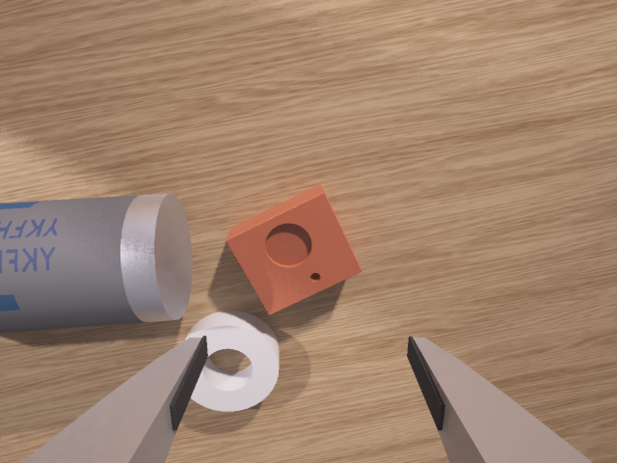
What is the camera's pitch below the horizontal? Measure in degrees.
72°
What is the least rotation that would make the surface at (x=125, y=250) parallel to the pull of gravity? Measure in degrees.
63°
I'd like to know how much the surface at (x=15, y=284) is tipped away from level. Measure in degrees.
7°
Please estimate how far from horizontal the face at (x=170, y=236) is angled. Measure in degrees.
90°
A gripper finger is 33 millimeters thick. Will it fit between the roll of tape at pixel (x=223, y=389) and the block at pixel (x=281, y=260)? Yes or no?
no
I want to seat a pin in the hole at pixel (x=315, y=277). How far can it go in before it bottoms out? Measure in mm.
5 millimeters
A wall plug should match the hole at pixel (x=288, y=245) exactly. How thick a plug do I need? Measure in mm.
27 millimeters
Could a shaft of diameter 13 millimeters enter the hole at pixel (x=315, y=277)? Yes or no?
no
